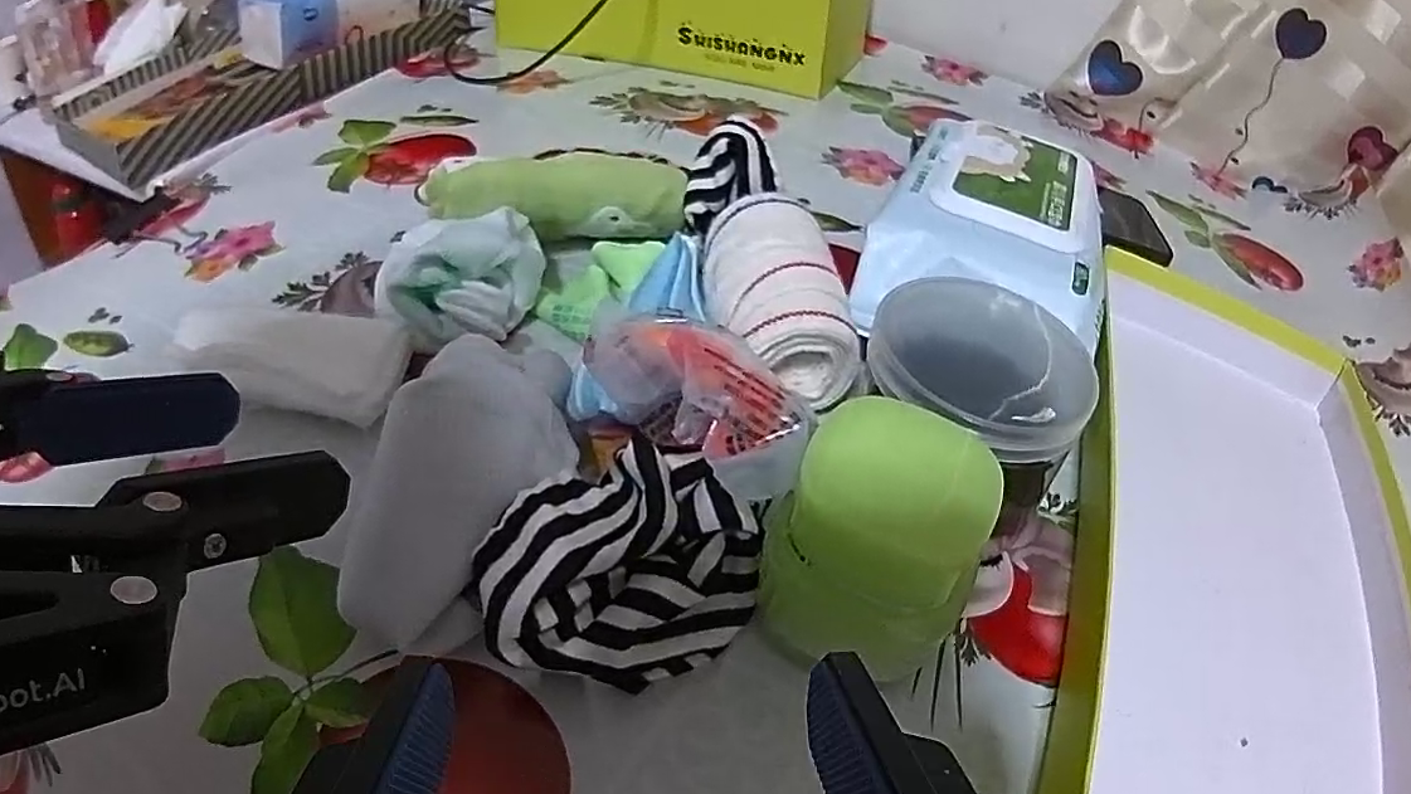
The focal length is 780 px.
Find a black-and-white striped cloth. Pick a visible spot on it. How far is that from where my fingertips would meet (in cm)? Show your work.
Where the fingertips would meet: pixel (631, 684), depth ≈ 12.9 cm
Black-and-white striped cloth: pixel (623, 578), depth ≈ 18.6 cm
Forward = object depth - fingertip depth = 18.6 - 12.9 = 5.7 cm
Right of the fingertips ≈ -0.1 cm
Down from the fingertips ≈ -1.1 cm
Distance = √(forward² + right² + down²) = √(5.7² + (-0.1)² + (-1.1)²) = 5.8 cm
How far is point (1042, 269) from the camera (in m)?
0.235
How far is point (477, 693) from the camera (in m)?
0.197
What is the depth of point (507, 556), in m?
0.184
